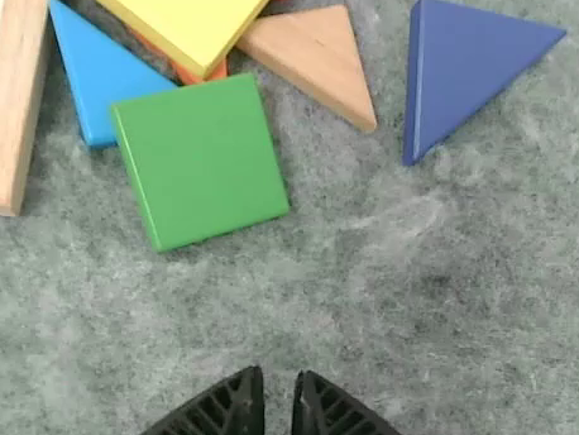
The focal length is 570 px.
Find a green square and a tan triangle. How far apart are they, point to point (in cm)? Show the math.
Green square: at (196, 144), depth ≈ 13.8 cm
Tan triangle: at (309, 47), depth ≈ 15.4 cm
Offset in the image plane ≈ 4.1 cm
Depth offset = 15.4 − 13.8 = 1.6 cm
Straight-line distance = √(offset in the image plane² + depth offset²) = √(4.1² + 1.6²) = 4.4 cm
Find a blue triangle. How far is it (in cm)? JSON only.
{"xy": [468, 51], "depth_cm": 16.2}
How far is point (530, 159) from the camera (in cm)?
17.2
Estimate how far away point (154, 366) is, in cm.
13.9
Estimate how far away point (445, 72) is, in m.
0.160
